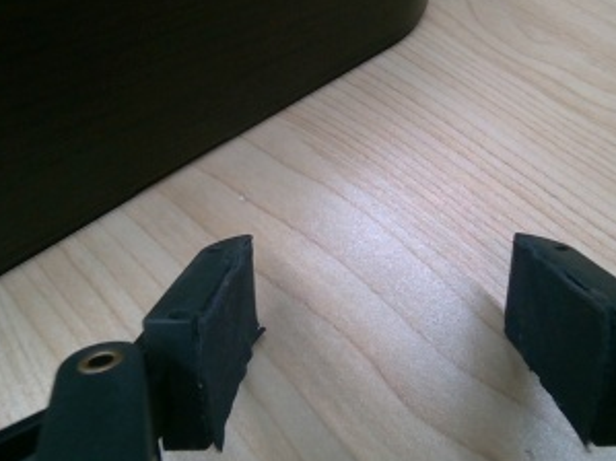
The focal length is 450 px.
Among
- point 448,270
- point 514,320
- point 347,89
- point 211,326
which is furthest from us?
point 347,89

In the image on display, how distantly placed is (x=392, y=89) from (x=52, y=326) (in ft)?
0.386

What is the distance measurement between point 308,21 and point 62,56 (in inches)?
2.47

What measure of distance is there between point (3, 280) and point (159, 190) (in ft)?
0.145

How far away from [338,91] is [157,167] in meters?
0.062

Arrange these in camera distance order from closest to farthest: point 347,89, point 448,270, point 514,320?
point 514,320 → point 448,270 → point 347,89

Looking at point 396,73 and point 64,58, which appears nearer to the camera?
point 64,58

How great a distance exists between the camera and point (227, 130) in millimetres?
133

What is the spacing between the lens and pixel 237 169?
0.132m

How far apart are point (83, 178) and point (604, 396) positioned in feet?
0.382

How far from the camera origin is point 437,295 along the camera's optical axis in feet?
0.353

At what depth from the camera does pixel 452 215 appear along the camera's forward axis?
0.391ft

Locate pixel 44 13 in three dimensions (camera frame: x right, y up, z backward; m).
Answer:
(-0.047, 0.039, -0.085)

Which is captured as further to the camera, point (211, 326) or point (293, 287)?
point (293, 287)

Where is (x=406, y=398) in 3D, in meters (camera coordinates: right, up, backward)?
(0.022, -0.037, -0.096)

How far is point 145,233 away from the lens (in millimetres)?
123

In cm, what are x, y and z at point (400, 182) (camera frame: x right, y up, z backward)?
(2.7, 1.4, -12.6)

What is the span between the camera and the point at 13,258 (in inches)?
4.59

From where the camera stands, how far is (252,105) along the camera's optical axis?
0.132 meters

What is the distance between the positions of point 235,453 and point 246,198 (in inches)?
2.54

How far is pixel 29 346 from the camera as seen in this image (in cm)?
10.9

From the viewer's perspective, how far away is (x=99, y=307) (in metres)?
0.113

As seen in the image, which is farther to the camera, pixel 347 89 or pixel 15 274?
pixel 347 89
